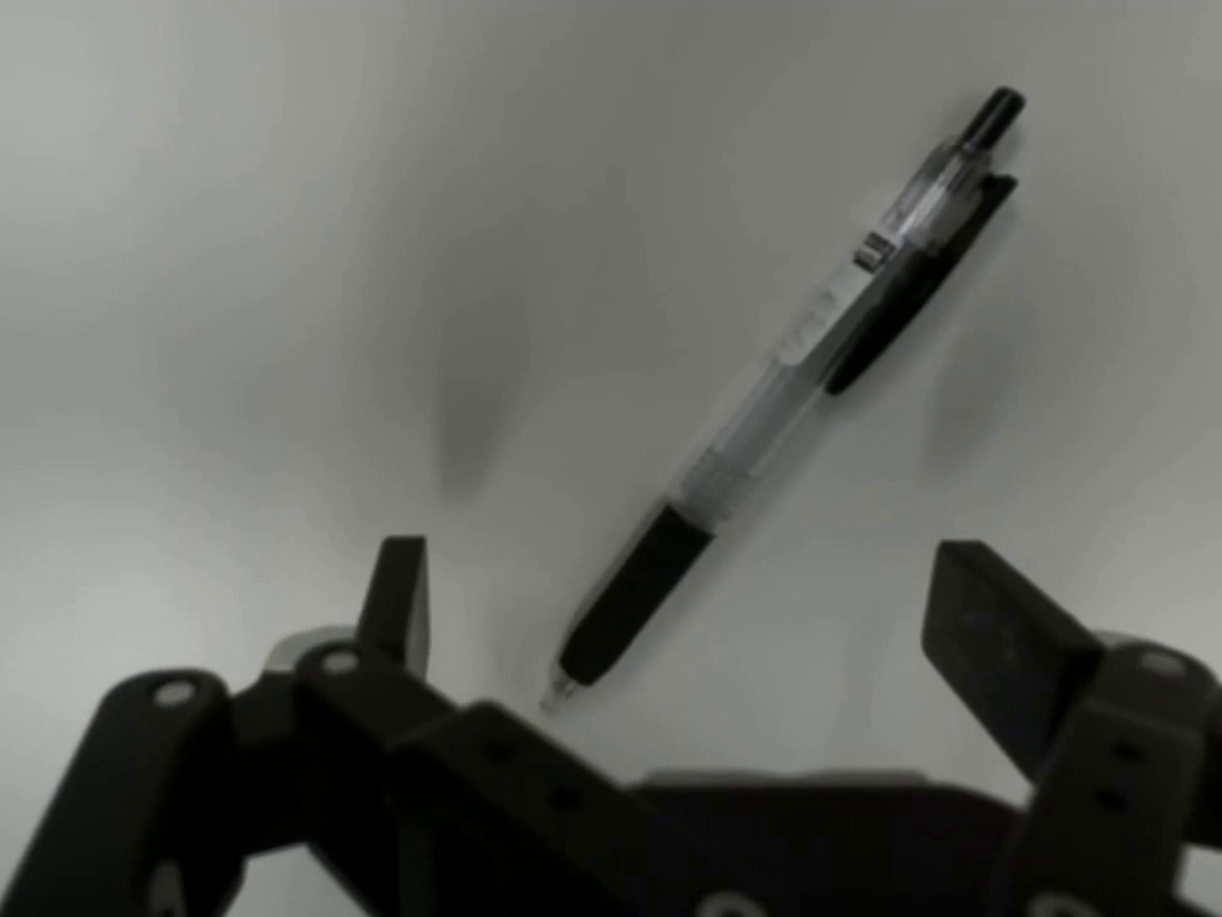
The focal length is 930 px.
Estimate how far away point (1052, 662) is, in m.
0.126
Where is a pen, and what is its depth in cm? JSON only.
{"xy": [875, 294], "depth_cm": 16.5}
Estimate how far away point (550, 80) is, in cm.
14.8
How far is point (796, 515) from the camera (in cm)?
18.1
